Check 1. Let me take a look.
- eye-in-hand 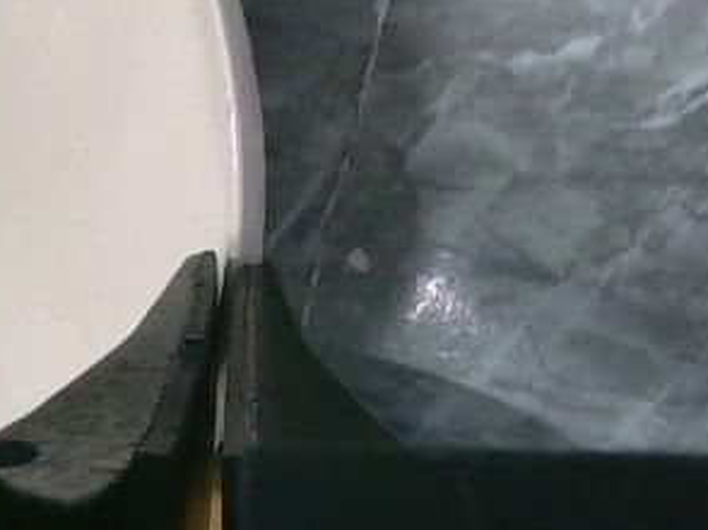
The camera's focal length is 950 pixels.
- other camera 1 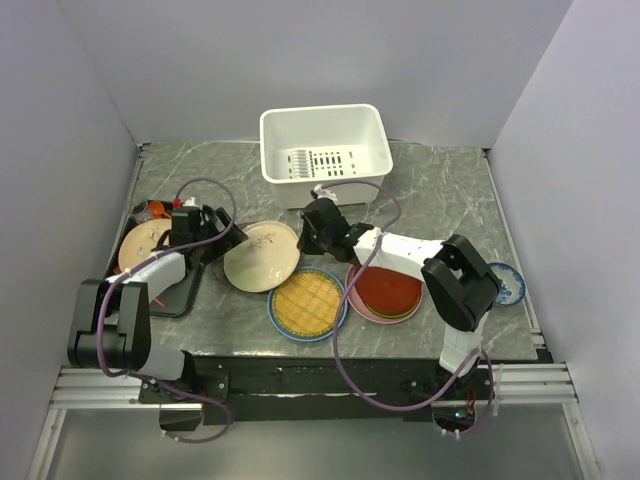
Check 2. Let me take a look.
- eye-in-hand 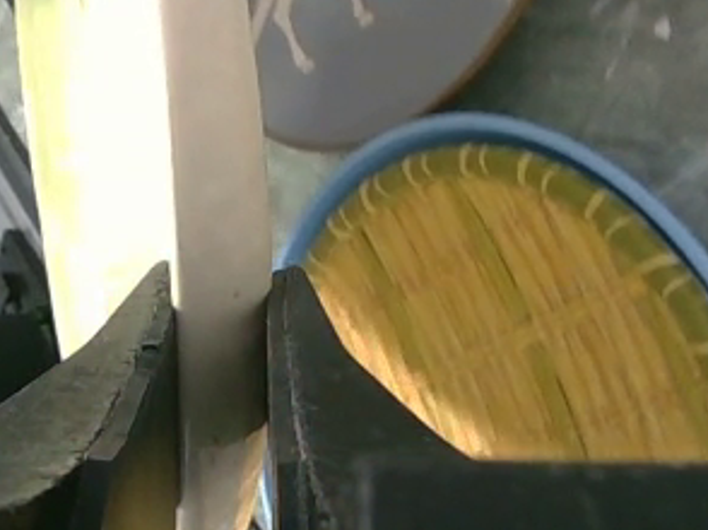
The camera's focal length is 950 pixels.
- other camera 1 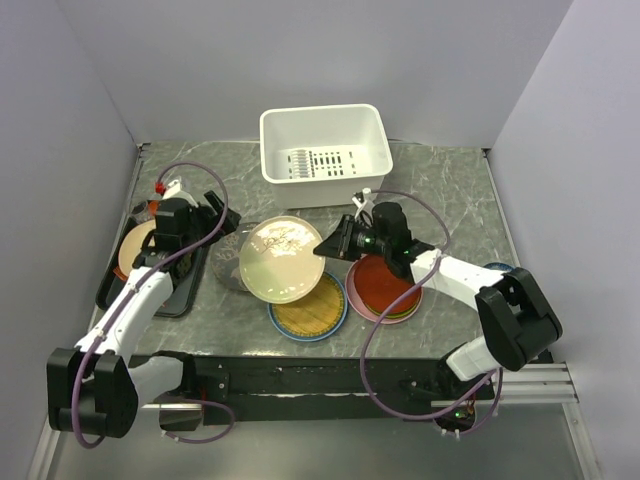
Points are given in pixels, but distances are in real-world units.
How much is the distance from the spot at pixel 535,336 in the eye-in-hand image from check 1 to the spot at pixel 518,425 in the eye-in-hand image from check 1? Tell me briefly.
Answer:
0.020 m
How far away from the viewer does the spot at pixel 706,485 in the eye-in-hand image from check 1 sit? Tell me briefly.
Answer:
0.036 m or so.
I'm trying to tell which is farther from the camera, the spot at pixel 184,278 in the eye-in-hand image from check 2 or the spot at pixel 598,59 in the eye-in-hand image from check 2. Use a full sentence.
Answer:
The farther one is the spot at pixel 598,59 in the eye-in-hand image from check 2.
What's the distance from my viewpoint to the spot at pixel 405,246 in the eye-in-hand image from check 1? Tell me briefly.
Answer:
It's about 0.210 m away.
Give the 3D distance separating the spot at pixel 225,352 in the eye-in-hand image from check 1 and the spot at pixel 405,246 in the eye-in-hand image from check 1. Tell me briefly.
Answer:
0.104 m or so.
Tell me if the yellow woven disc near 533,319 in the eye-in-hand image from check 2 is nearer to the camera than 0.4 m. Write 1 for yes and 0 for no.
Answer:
1
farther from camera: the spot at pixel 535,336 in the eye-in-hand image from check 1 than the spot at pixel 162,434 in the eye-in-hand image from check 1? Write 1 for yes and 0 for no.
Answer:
1
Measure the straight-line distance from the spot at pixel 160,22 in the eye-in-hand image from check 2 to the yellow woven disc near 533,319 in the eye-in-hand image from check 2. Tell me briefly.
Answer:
Estimated: 0.180 m.
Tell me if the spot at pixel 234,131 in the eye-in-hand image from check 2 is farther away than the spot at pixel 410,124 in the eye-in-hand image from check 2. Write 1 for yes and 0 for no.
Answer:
0
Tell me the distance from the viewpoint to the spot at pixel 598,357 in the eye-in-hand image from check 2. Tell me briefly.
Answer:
That's 0.254 m.
